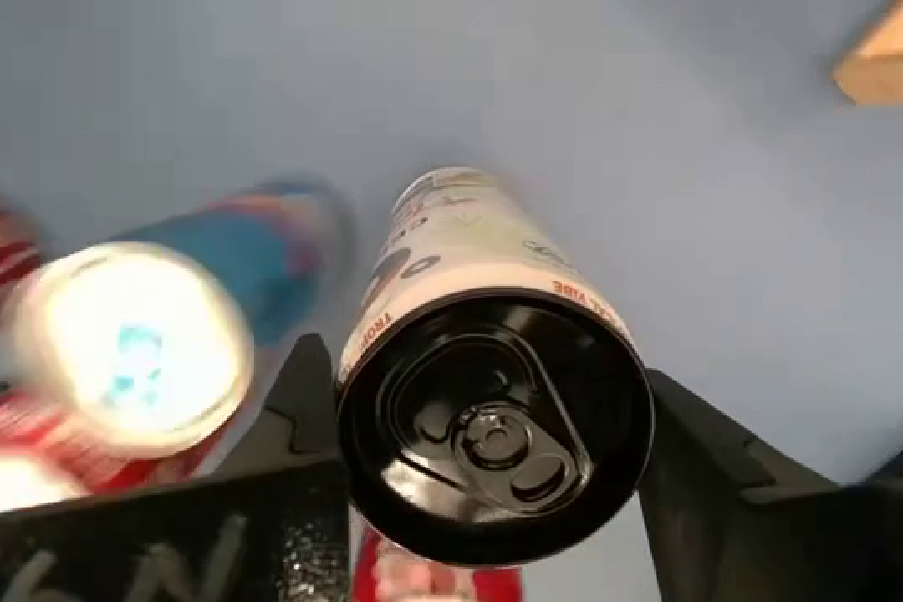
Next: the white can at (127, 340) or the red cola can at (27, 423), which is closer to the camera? the white can
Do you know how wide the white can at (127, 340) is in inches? ~2 inches
